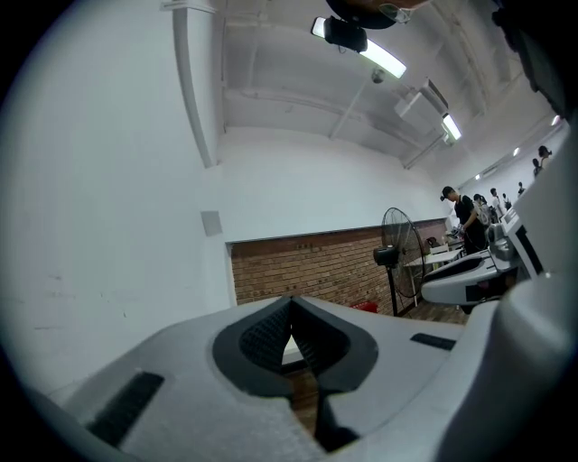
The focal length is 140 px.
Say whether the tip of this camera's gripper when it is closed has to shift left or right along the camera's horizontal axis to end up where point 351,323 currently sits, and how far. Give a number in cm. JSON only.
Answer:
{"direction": "right", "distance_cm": 2.7}

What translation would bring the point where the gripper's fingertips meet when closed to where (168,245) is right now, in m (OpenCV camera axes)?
(-0.576, 0.020, 0.406)

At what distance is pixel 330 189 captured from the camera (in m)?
1.654

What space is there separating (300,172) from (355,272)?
55.47 inches

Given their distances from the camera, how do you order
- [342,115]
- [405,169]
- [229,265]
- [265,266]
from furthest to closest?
[405,169]
[342,115]
[265,266]
[229,265]

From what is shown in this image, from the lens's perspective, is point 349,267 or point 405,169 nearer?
point 349,267

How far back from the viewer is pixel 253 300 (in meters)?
1.201

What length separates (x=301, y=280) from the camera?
4.501 ft

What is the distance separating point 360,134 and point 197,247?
3.049 m

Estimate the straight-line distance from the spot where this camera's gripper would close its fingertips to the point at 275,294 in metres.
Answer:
1.303

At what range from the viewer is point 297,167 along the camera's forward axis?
5.371ft

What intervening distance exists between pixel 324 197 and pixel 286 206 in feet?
1.655

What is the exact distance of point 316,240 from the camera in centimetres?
155.7

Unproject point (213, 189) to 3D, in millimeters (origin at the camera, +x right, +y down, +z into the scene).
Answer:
(-658, -354, 1073)

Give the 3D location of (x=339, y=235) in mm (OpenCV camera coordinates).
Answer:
(627, 59, 1654)

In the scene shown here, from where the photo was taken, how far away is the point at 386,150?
2.476 meters

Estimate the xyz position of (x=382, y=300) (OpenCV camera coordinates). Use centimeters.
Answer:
(125.6, 94.2, 150.9)

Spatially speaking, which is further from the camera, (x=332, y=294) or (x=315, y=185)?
(x=315, y=185)

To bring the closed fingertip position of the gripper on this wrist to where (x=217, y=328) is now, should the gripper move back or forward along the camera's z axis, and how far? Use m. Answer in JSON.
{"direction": "back", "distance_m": 0.051}

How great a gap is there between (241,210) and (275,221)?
1.163 feet

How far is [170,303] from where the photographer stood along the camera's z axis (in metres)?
0.435

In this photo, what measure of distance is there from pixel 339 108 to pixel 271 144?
4.009 feet

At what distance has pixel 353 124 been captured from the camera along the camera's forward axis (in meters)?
1.889

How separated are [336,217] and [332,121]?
1653 millimetres

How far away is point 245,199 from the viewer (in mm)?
1329

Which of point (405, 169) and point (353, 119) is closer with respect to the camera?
point (353, 119)

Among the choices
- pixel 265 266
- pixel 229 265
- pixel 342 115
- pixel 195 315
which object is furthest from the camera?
pixel 342 115
